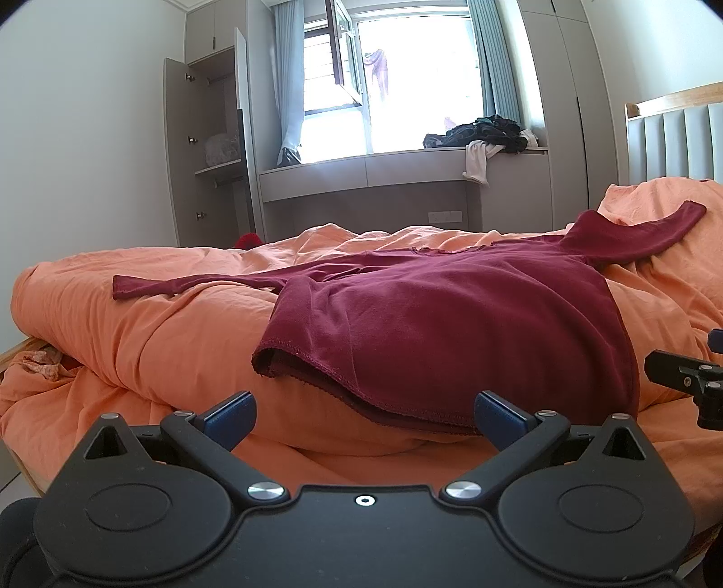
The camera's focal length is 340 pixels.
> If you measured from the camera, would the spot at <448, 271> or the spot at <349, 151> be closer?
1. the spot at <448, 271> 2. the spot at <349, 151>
1
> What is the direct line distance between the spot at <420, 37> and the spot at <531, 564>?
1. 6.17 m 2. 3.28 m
2
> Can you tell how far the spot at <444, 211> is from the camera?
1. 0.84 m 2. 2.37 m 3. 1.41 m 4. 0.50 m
2
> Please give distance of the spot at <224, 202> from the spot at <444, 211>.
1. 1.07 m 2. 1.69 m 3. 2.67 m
2
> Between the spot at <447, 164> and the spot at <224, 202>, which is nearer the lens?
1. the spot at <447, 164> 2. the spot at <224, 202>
1
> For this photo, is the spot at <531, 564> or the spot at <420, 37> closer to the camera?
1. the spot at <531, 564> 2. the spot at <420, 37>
1
